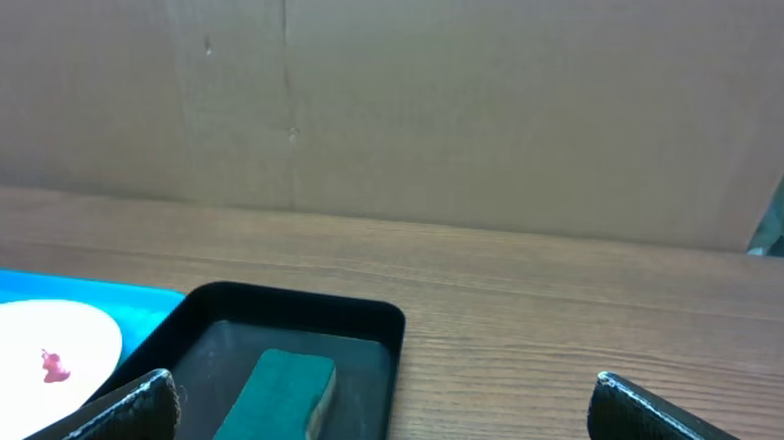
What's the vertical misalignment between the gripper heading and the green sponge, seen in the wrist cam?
down: 0.144 meters
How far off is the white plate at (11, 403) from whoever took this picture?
roughly 0.295 meters
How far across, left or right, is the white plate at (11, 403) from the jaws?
left: 0.257 meters
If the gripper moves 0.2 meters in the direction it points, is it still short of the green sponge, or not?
no
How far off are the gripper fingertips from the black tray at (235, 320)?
roughly 0.330 meters
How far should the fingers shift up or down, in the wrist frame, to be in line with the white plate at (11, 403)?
down: 0.157 meters
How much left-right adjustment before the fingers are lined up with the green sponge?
left: 0.069 meters
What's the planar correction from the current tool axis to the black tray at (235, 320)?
left: 0.135 meters; down: 0.162 meters
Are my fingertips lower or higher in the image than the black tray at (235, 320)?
lower
